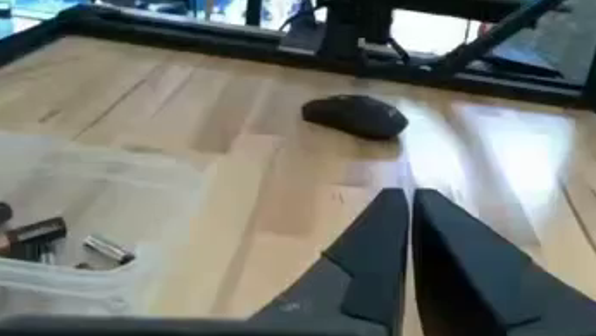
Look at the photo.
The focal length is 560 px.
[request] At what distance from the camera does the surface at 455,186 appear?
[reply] 17.8 inches
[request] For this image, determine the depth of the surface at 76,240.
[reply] 14.5 inches
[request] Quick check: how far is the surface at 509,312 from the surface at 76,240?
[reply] 13.7 inches
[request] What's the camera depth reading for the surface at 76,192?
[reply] 16.5 inches
